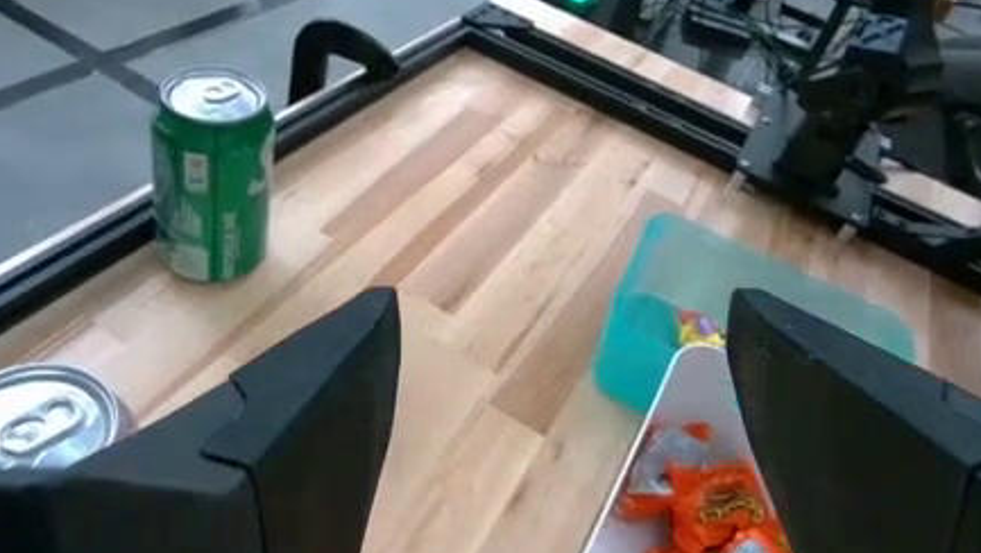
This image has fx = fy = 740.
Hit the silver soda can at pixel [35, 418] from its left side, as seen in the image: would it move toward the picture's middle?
yes
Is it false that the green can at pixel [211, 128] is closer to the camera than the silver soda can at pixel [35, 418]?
yes
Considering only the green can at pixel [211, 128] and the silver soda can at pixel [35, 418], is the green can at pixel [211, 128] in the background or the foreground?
the background
